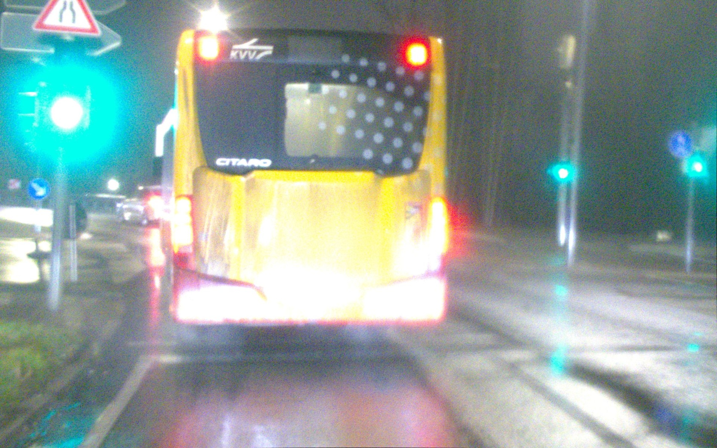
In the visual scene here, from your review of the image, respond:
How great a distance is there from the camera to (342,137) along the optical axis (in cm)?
1106

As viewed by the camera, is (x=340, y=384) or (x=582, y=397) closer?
(x=582, y=397)

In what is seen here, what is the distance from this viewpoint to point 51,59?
16188mm

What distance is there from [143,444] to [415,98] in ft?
14.2

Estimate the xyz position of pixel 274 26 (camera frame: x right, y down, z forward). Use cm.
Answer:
(-71, -166, 1105)

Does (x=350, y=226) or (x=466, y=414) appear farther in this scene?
(x=350, y=226)

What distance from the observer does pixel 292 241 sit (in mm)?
11009

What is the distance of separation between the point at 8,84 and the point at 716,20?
9500mm

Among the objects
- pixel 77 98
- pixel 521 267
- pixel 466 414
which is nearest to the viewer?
pixel 466 414

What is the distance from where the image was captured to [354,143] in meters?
11.1

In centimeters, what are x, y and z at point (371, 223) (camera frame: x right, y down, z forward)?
(14, 3, 1109)

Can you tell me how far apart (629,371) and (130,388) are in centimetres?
439

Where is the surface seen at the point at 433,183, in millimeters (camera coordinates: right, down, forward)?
(673, -312, 11179)

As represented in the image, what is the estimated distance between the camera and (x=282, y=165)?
11.0 m

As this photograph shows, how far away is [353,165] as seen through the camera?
1105 cm

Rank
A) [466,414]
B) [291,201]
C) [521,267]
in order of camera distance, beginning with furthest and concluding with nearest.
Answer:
[521,267] > [291,201] > [466,414]

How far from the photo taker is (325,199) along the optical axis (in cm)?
1107

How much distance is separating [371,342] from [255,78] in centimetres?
247

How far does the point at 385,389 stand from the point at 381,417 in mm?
306

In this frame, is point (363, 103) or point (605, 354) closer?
point (363, 103)

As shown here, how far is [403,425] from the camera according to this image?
36.7ft

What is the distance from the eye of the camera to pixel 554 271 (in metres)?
28.0

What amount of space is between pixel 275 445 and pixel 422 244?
2138 millimetres
